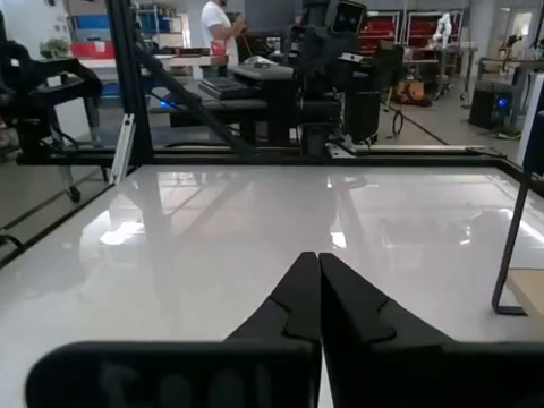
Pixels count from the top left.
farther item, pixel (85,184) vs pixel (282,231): Pixel (85,184)
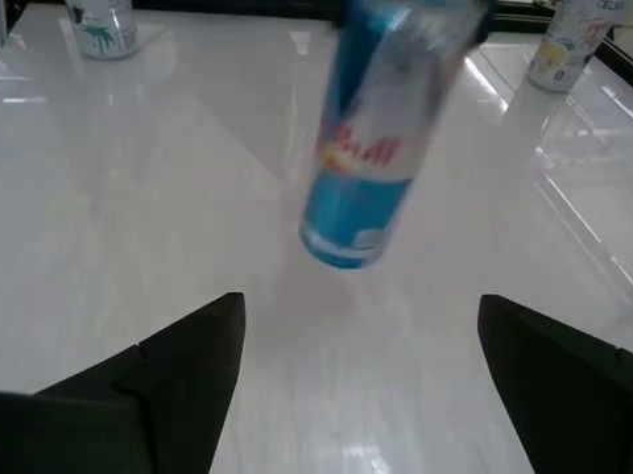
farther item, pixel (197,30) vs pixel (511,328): Pixel (197,30)
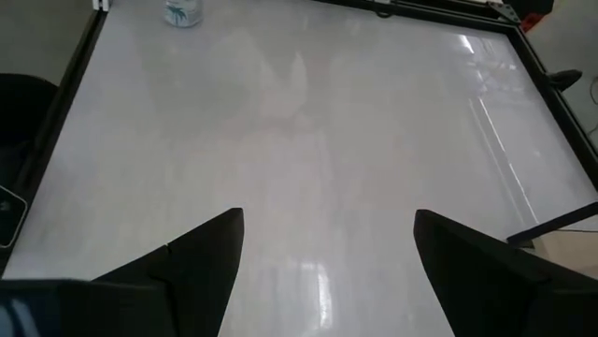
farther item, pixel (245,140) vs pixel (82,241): Pixel (245,140)
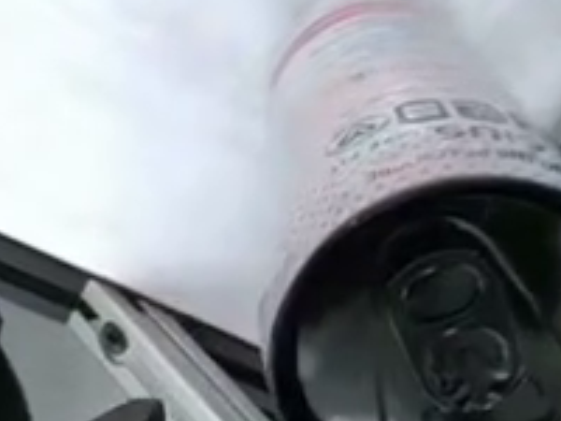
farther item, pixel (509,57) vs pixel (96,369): Pixel (96,369)
